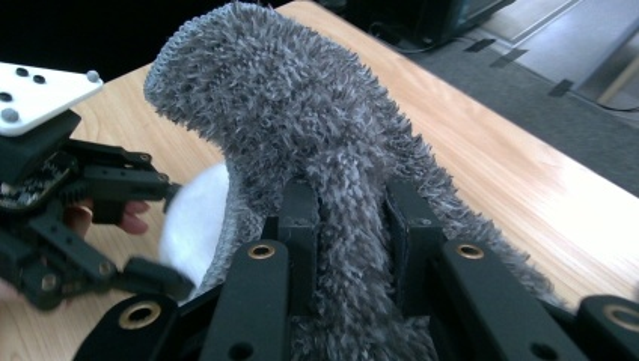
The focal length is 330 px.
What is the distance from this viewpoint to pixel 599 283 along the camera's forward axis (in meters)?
0.252

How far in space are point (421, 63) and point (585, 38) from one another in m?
0.788

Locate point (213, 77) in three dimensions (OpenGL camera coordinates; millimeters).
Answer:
(-32, 31, -99)

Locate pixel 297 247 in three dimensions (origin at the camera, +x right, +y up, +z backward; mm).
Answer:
(-5, -15, -74)

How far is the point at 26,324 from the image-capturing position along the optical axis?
9.77 inches

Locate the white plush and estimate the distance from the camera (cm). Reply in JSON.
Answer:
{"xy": [196, 218], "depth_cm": 18.8}

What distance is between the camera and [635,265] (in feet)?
0.854

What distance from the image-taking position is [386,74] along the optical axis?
40.1 cm

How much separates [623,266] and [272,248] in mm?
320

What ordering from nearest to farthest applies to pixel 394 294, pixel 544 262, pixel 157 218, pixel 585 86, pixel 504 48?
pixel 394 294
pixel 544 262
pixel 157 218
pixel 585 86
pixel 504 48

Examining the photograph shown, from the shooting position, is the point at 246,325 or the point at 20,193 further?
the point at 20,193

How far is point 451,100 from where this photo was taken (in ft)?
1.223

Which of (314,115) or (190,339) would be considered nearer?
(190,339)

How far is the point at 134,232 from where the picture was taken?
242 mm

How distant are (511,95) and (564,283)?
1.257m

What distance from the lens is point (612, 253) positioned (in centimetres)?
26.6

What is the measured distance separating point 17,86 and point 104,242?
16.6cm

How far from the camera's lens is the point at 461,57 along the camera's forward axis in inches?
56.25
